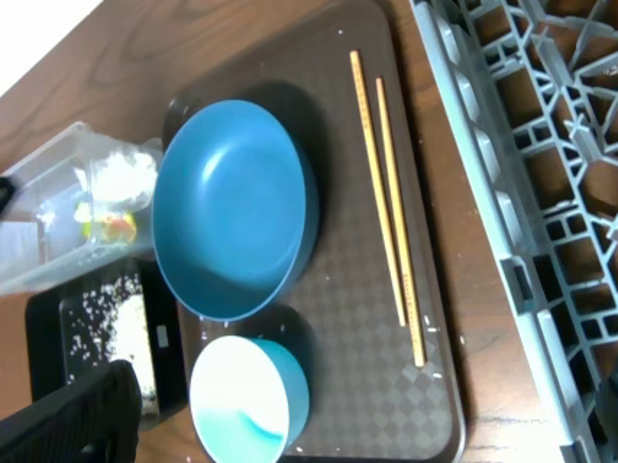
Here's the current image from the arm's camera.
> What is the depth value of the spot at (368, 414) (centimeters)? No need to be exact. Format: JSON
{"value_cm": 39}
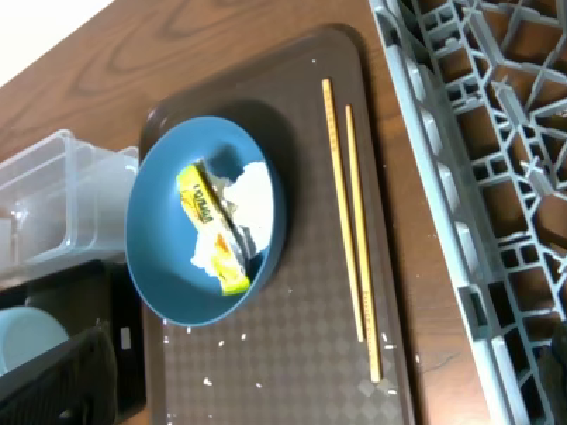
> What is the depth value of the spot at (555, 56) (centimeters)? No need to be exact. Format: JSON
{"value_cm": 31}
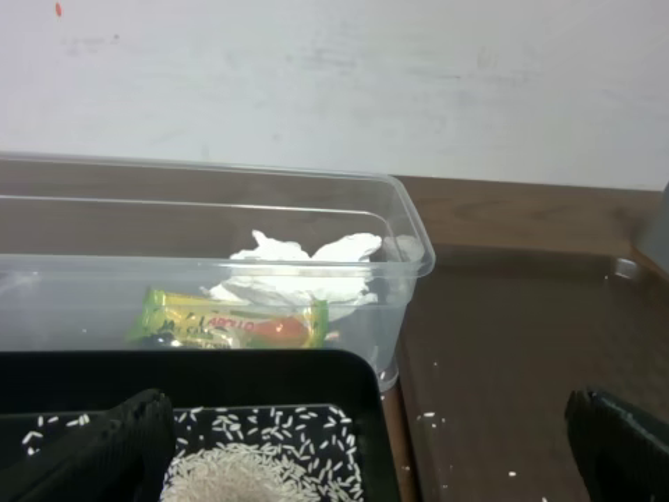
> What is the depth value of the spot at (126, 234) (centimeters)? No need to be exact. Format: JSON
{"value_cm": 37}
